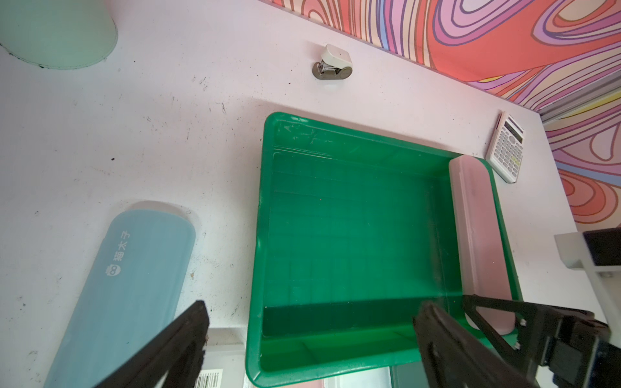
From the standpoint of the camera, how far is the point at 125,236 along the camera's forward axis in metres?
0.21

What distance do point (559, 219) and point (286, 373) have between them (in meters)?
0.68

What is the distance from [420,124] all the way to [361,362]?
38.8 centimetres

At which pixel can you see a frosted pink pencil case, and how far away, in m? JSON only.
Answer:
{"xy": [477, 234], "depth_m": 0.291}

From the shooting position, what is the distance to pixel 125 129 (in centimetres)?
24.7

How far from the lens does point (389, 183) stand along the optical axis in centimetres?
35.2

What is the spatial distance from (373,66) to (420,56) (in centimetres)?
15.8

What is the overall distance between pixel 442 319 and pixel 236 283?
220mm

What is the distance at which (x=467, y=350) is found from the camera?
0.212 ft

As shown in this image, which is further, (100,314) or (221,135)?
(221,135)

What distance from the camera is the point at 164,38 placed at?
293 millimetres

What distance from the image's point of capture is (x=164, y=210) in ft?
0.79

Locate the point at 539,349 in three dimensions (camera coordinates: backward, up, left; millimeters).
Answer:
(-190, -130, -200)

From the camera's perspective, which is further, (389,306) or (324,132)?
(389,306)

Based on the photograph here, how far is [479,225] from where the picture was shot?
11.70 inches

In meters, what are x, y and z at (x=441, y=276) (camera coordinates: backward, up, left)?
(-0.336, -0.125, -0.202)

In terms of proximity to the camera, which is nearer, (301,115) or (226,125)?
(226,125)

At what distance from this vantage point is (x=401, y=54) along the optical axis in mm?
491
